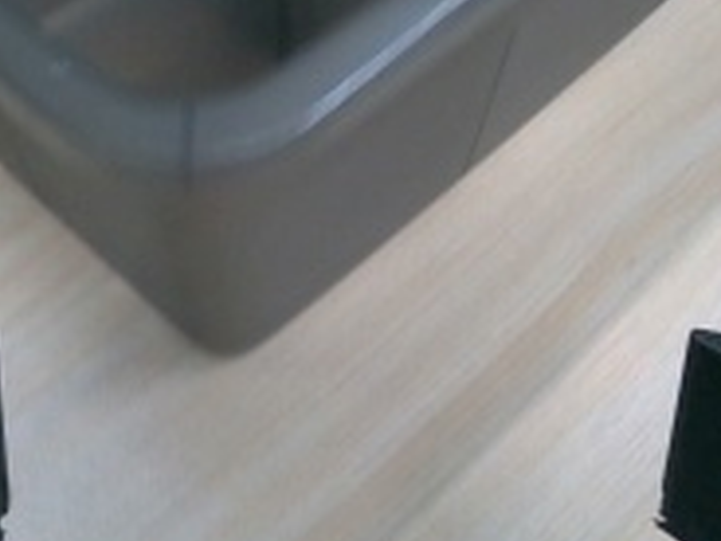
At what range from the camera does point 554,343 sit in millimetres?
185

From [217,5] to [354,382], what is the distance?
100 mm

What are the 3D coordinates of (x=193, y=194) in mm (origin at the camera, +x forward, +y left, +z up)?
(117, 23, 10)

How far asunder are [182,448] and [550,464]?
73 millimetres

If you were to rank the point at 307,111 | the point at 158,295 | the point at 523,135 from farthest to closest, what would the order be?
the point at 523,135
the point at 158,295
the point at 307,111

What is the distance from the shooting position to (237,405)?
0.173m

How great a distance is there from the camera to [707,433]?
97 millimetres

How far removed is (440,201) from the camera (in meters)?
0.202

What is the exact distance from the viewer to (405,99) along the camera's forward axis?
14.2 cm

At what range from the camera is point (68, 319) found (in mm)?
180

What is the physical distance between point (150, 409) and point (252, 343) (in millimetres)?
25

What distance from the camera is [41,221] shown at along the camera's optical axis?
19.2 centimetres

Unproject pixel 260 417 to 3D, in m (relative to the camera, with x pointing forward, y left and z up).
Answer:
(0.172, 0.021, -0.030)

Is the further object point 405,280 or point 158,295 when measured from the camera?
point 405,280

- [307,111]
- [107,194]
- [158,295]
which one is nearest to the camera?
[307,111]

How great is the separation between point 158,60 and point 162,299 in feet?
0.235

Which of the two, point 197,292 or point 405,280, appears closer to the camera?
point 197,292

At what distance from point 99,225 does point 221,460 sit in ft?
0.174

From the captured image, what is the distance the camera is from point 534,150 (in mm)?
211

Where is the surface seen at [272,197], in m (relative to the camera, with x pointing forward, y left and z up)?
(0.133, 0.014, 0.011)

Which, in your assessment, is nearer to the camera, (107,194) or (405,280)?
(107,194)

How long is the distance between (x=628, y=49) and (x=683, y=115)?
0.079ft

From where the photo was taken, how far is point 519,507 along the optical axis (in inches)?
6.56
